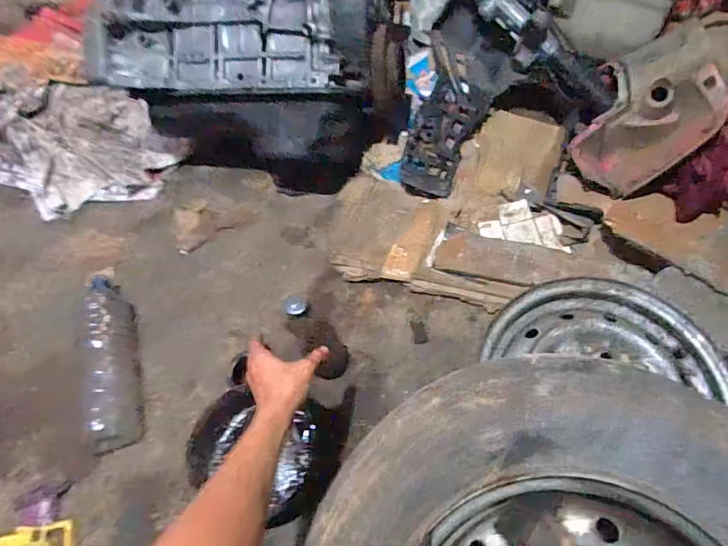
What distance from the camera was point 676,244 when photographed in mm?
735

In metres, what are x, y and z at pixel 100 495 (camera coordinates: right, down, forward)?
(-0.400, 0.343, 0.735)

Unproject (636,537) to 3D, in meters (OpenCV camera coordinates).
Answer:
(0.255, 0.248, 0.391)

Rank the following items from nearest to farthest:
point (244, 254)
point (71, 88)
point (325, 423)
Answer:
point (325, 423)
point (244, 254)
point (71, 88)

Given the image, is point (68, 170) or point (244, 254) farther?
point (68, 170)

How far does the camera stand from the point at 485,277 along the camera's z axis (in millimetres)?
827

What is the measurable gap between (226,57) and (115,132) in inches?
17.74

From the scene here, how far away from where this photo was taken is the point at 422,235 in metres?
0.899

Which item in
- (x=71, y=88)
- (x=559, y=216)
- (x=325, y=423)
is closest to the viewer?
(x=325, y=423)

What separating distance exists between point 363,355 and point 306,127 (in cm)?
46.9

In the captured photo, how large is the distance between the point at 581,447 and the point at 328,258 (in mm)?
616

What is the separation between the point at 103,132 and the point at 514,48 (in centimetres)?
98.1

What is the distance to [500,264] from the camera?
827mm

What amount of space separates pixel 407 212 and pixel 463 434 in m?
0.583

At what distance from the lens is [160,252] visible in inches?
38.63

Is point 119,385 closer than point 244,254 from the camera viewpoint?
Yes

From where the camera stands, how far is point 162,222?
40.17 inches

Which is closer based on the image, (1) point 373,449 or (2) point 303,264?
(1) point 373,449

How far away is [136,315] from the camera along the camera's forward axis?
867 millimetres

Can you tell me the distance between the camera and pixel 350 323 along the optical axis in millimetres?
832

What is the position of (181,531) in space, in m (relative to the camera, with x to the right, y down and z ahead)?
(-0.127, 0.182, 0.330)

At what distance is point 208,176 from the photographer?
1.078m

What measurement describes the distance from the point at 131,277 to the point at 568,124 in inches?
38.37
